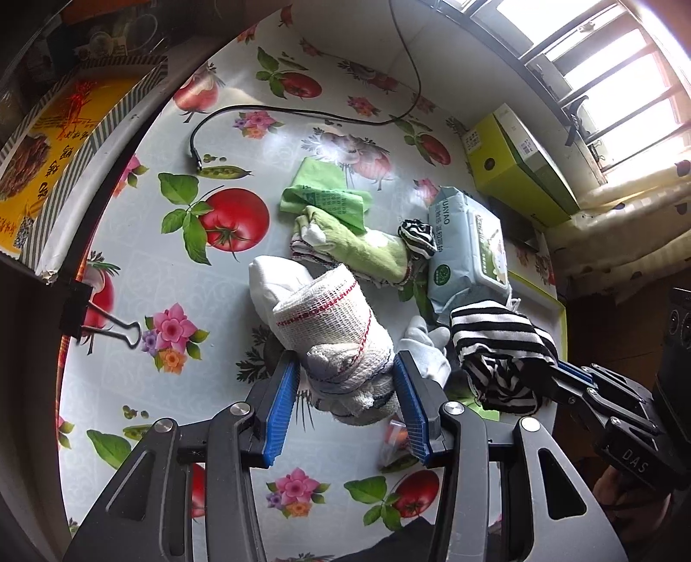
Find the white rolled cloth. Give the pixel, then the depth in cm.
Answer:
(333, 329), 10.7 cm

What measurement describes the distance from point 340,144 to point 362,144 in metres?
0.035

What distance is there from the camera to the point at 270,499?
0.178 meters

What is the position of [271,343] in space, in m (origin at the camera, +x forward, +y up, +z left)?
(0.218, -0.045, 0.062)

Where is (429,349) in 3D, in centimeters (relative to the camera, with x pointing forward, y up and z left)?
(22.9, -5.4, -7.8)

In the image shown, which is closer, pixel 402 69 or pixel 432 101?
pixel 402 69

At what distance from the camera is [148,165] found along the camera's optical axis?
19.3cm

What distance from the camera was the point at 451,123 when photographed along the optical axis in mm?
450

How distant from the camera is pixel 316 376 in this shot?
108 millimetres

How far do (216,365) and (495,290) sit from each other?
287 millimetres

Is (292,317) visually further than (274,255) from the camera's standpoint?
No

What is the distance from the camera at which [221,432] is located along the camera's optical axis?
65 mm

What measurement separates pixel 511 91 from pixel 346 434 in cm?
63.2

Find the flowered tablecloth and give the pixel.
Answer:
(130,242)

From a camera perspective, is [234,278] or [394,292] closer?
[234,278]

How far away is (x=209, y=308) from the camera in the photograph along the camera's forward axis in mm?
203

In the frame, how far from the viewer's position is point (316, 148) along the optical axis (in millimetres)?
286

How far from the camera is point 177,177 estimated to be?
21.0 cm

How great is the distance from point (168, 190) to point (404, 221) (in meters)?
0.248
